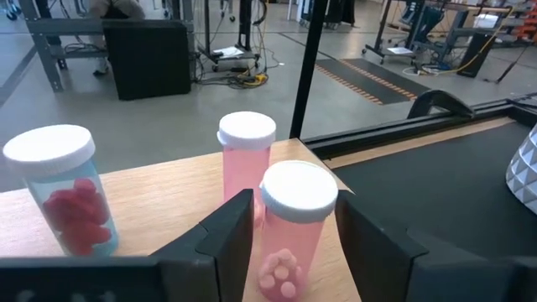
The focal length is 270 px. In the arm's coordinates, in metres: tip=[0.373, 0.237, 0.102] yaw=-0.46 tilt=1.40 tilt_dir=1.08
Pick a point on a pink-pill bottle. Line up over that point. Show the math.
Pink-pill bottle: pixel (289, 231)
Where the gripper would land: (296, 200)
Offset right in the image ≈ -0.004 m
Offset up in the image ≈ -0.019 m
Image right, in the arm's axes = (cos(yaw), sin(yaw)) = (cos(-0.46), sin(-0.46)) = (0.896, -0.444)
Image up, in the arm's axes = (-sin(yaw), cos(yaw)) = (0.444, 0.896)
Move = offset right × image right + offset up × image up = -0.004 × (0.896, -0.444) + (-0.019) × (0.444, 0.896) = (-0.012, -0.015) m
Target = tip + move = (0.373, 0.237) + (-0.012, -0.015) = (0.361, 0.222) m
Length of the move = √((-0.012)² + (-0.015)²) = 0.019 m
Lined up before moving (within 0.02 m)? 0.019 < 0.02, so yes
